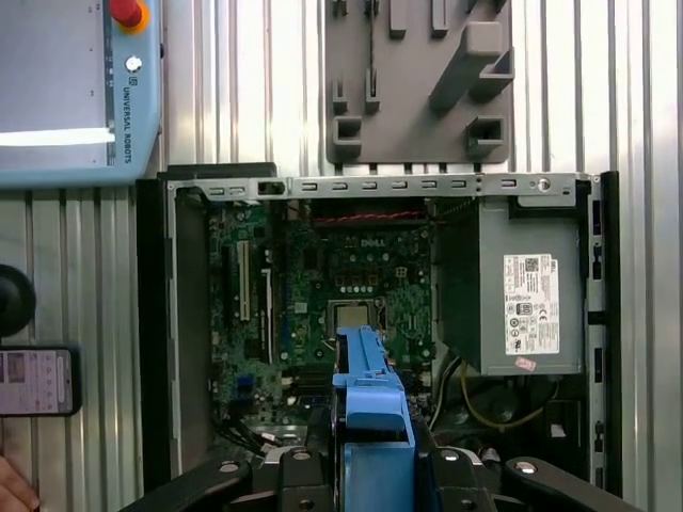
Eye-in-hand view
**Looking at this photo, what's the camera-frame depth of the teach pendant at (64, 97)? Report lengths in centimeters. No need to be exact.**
45

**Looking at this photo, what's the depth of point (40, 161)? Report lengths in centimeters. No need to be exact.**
45

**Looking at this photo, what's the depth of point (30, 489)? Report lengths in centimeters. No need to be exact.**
48

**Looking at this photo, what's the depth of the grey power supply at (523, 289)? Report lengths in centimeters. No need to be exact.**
33

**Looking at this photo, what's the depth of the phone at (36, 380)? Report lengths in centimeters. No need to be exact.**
47

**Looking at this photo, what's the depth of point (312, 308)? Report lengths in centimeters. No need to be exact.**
47

